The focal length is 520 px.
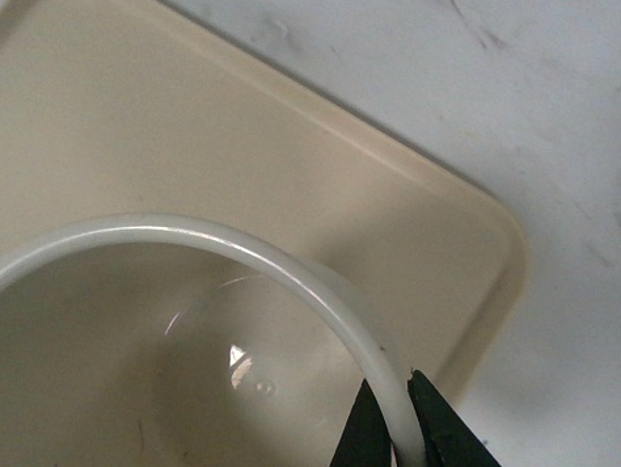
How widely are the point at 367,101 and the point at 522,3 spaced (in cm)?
9.9

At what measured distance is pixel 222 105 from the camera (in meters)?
0.278

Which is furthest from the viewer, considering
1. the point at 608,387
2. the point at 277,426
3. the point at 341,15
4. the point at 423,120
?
the point at 341,15

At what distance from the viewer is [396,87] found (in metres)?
0.272

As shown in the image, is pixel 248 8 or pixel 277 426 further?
pixel 248 8

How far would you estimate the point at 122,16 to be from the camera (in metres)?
0.299

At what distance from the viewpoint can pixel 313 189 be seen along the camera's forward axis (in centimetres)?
26.1

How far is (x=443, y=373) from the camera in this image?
23.2cm

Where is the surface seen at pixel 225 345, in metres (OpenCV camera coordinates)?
(-0.027, 0.036, 0.165)

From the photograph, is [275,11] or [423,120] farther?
[275,11]

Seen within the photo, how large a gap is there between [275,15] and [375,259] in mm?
146

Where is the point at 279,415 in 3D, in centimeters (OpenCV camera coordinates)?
(-1.0, 5.7, 16.1)

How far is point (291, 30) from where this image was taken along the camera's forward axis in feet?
0.943

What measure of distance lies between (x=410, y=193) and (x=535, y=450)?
0.131 m

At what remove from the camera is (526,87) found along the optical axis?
265mm

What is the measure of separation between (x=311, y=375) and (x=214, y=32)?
0.211 m

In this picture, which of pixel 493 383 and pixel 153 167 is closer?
pixel 493 383

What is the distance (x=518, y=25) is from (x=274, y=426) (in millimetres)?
237

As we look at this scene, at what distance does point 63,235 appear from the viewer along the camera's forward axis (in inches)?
3.36

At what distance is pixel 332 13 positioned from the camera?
28.8cm

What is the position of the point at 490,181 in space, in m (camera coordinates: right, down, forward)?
(0.088, -0.025, 0.254)

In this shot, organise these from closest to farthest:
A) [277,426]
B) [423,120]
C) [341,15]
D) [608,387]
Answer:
1. [277,426]
2. [608,387]
3. [423,120]
4. [341,15]

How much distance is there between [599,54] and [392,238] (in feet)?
0.474
